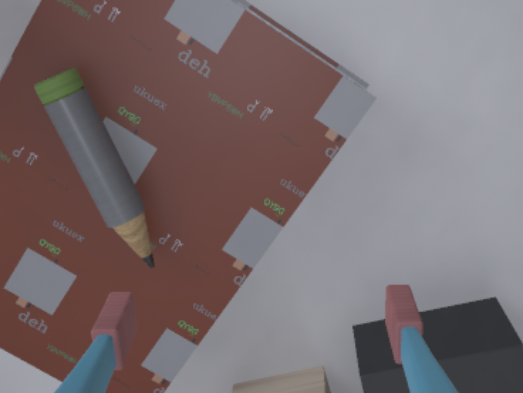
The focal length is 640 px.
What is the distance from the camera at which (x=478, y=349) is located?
283mm

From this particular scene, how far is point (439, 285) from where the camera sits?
0.317m

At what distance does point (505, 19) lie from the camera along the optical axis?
0.883 feet

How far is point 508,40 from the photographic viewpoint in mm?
272

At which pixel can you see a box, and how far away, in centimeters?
(471,365), 28.3 centimeters

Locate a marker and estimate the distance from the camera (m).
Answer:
(97, 158), 0.253 m

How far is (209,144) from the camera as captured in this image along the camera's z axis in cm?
26.6

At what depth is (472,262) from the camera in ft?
1.021

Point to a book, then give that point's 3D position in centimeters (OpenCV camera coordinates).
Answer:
(180, 137), at (-3.3, -2.5, 26.5)

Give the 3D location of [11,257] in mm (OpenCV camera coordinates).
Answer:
(-111, 26, 290)

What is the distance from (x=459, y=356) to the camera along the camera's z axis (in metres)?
0.282

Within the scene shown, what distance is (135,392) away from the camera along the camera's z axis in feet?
1.023
